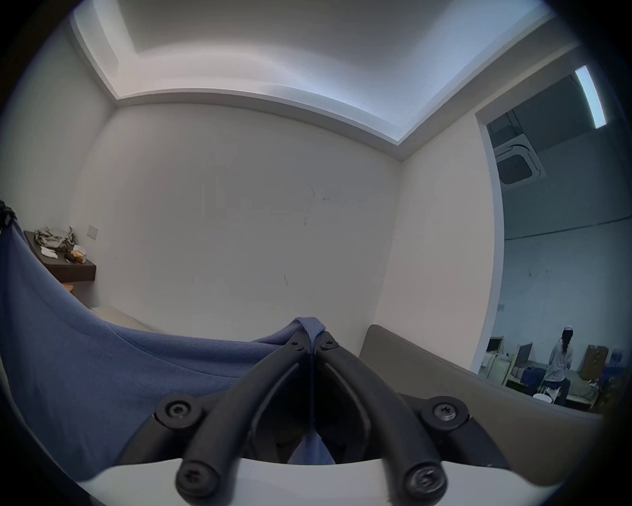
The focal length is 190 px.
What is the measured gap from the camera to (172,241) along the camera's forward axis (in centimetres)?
106.5

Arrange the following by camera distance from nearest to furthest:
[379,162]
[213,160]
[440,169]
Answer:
[440,169], [213,160], [379,162]

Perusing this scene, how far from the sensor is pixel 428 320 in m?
0.825

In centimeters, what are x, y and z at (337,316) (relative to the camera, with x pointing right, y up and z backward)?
(14.6, -43.2, -126.1)

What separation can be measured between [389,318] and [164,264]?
1.558 meters

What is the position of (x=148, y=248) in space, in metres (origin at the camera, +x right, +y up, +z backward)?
(-1.188, 0.030, -1.017)

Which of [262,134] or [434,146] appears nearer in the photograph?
[434,146]

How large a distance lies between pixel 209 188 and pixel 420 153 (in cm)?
159.4

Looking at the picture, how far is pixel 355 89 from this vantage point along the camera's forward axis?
1145 mm

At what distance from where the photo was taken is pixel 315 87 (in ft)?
3.943

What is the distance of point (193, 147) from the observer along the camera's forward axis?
3.696 feet

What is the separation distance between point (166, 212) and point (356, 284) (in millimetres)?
1450

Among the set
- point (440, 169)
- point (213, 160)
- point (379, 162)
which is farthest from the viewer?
point (379, 162)

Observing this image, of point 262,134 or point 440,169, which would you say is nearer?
point 440,169

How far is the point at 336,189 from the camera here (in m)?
1.329

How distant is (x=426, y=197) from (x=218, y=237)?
54.54 inches

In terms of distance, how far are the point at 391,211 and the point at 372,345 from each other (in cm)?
100.3

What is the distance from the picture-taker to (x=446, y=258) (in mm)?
831

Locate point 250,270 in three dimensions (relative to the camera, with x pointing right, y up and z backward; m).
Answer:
(-0.418, -0.110, -1.168)

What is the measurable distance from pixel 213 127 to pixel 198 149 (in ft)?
0.742

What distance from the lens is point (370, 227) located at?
135.9 centimetres

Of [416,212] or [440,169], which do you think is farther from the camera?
[416,212]

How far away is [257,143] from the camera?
4.049ft
